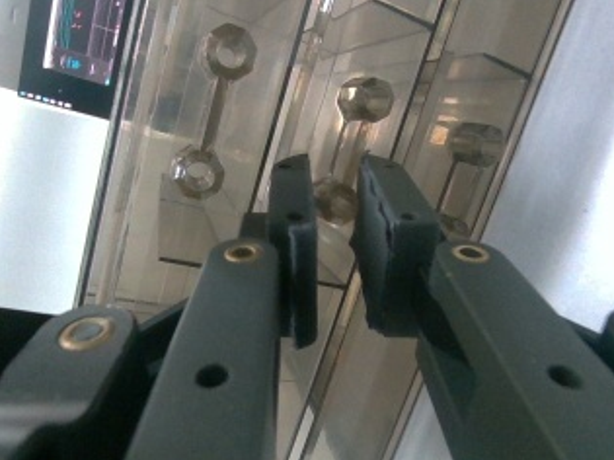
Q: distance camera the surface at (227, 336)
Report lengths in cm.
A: approx. 6.0 centimetres
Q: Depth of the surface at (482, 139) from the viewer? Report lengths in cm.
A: approx. 10.9 centimetres
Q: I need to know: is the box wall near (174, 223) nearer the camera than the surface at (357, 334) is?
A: yes
